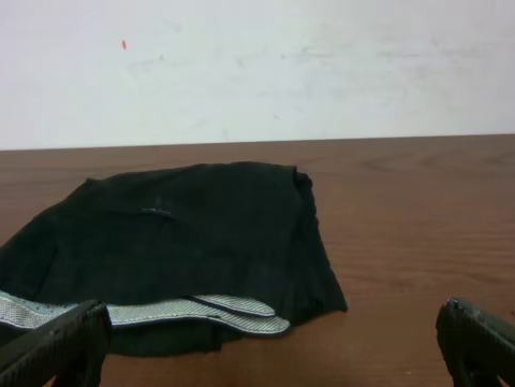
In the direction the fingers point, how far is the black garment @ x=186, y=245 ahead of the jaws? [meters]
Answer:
~0.171 meters
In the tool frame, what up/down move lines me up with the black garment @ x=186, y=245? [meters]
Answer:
0.094 meters down
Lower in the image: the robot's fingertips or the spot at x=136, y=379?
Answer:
the spot at x=136, y=379
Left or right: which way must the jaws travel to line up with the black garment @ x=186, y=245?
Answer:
left
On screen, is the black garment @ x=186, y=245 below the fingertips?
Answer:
no
